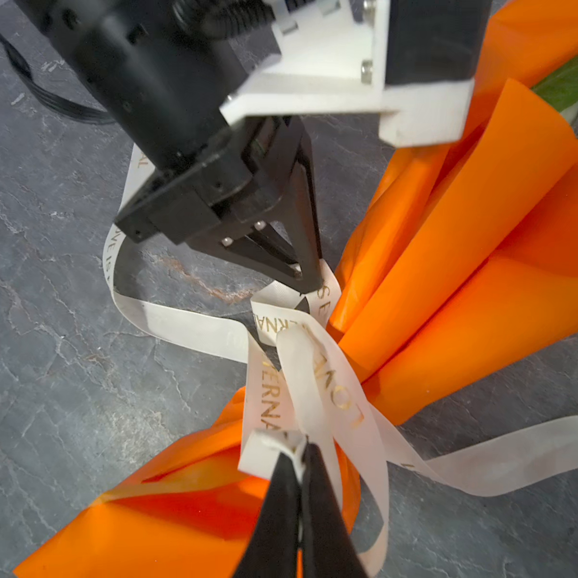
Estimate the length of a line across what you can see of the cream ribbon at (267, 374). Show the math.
Actual size: about 29.3 cm
Opposite edges: (108, 287), (487, 495)
Apparent size = sqrt((487 - 108)^2 + (495 - 287)^2) = 432 px
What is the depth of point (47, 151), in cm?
32.0
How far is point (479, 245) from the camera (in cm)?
14.7
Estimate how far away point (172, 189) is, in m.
0.118
